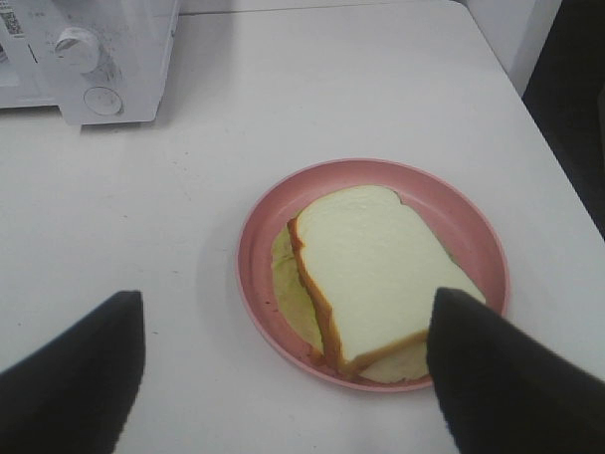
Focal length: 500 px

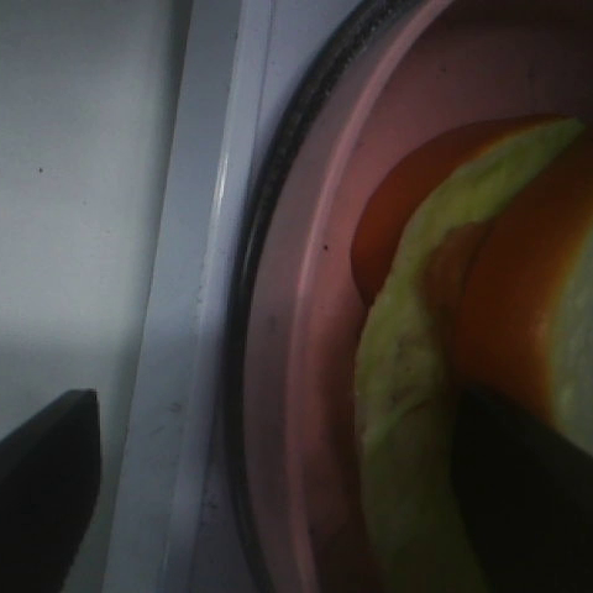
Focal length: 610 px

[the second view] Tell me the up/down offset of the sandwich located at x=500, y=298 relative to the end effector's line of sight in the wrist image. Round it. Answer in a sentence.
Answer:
Go 0.02m up.
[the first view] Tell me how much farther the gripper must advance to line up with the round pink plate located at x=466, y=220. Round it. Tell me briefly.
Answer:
0.28m along the approach axis.
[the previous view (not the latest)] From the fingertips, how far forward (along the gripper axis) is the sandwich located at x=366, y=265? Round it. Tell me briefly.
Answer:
0.21m ahead.
